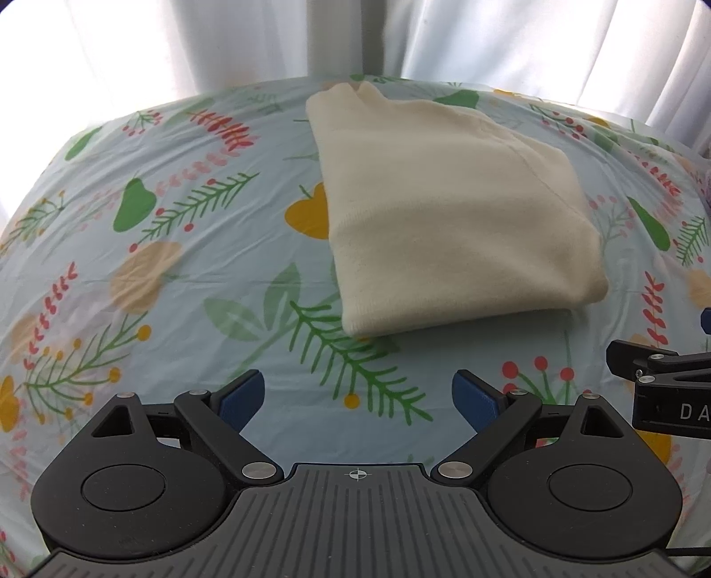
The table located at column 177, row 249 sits 27 centimetres from the camera.
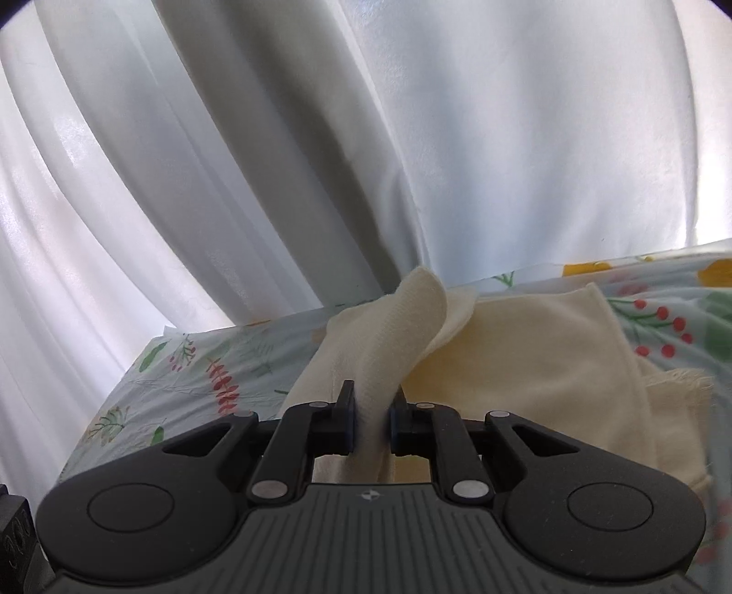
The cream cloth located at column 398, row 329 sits 13 centimetres from the camera.
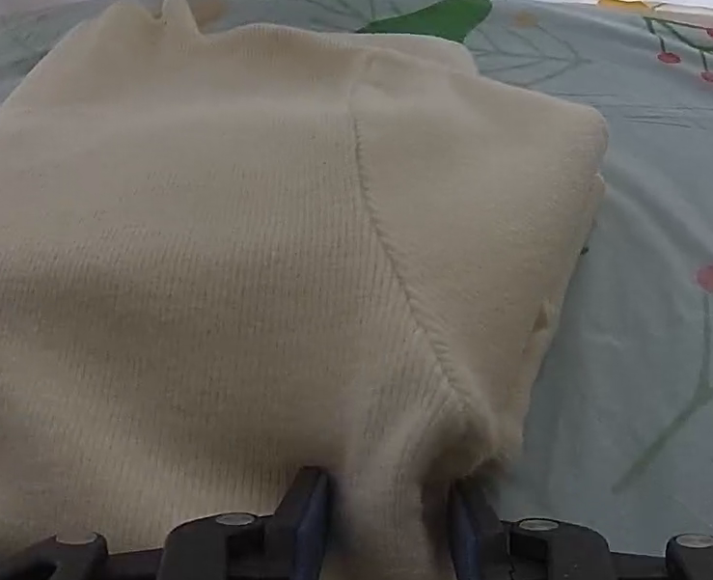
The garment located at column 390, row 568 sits 13 centimetres from the camera.
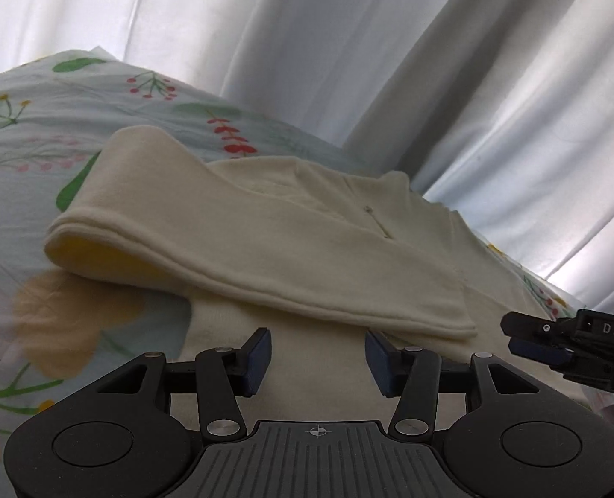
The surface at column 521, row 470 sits 4 centimetres from the camera.
